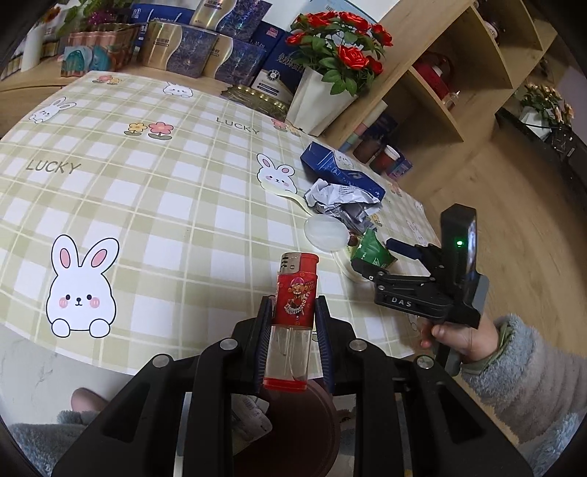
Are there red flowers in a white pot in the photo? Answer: Yes, there are.
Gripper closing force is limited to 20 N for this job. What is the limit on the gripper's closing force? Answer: 20 N
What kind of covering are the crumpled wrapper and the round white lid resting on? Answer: A checked tablecloth with cartoon bunnies
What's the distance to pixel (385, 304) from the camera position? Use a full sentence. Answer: The depth of pixel (385, 304) is 21.1 cm.
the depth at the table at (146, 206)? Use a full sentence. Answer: By my estimate, the table at (146, 206) is 20.0 cm from the camera.
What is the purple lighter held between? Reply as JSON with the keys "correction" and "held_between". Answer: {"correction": "the lighter is red and clear, not purple", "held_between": "two black gripper fingers"}
